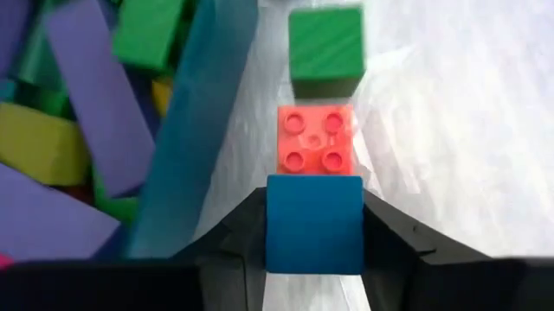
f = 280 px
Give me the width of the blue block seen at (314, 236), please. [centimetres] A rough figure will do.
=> around 3 cm
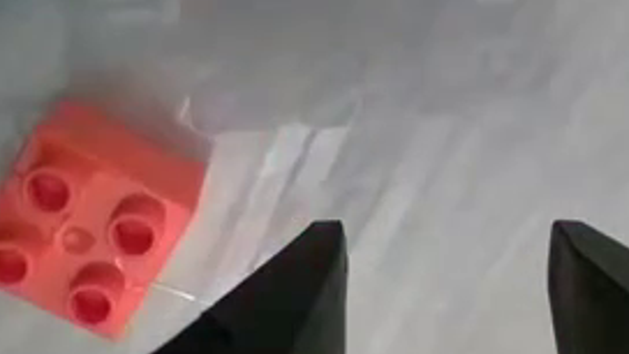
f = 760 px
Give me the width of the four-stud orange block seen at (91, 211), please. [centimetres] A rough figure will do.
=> around 3 cm
